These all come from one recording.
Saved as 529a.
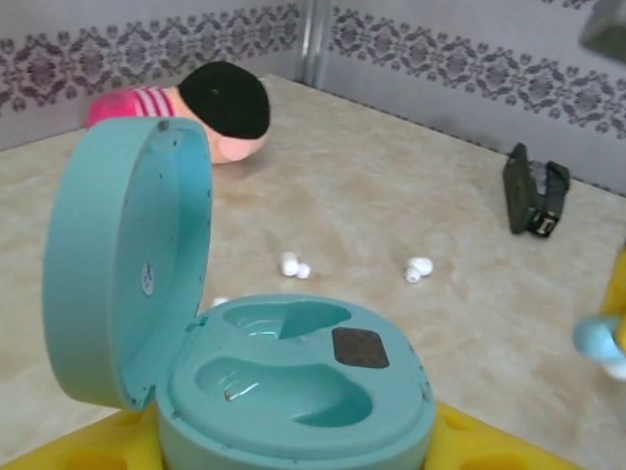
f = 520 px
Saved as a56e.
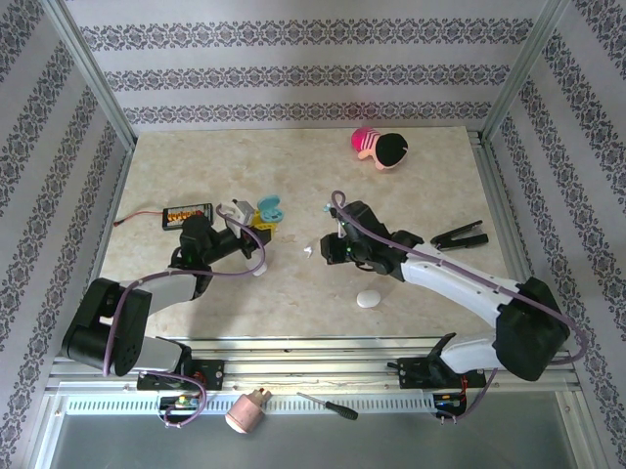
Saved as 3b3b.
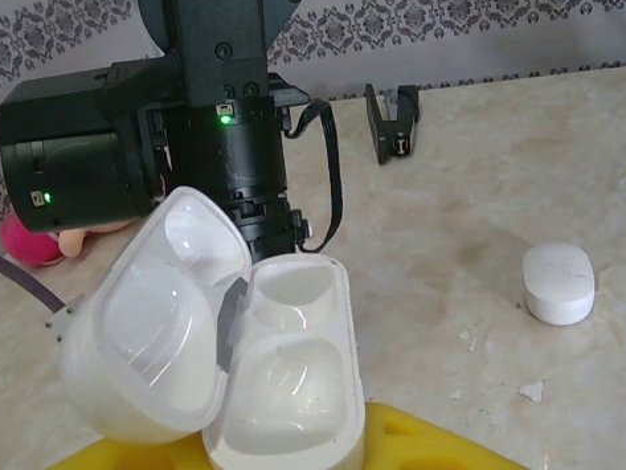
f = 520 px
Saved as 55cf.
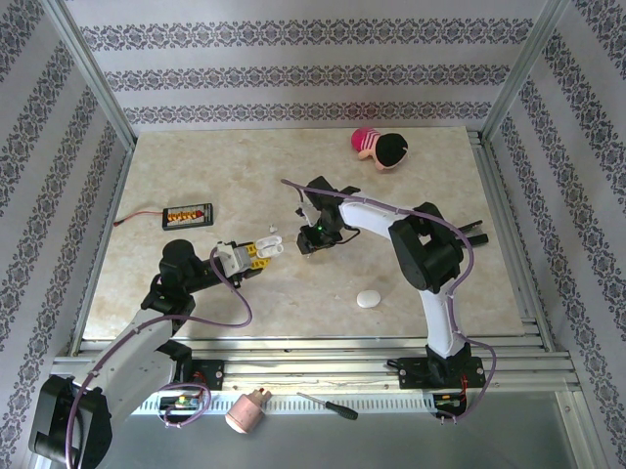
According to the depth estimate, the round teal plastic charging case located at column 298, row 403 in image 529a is 3.0 in from the camera.
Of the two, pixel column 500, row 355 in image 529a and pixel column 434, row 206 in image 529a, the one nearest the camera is pixel column 500, row 355 in image 529a.
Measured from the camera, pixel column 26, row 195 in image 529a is 17.5 in away.
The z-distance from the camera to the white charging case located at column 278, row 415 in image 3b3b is 2.8 in.
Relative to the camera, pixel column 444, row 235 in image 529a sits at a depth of 19.2 in.
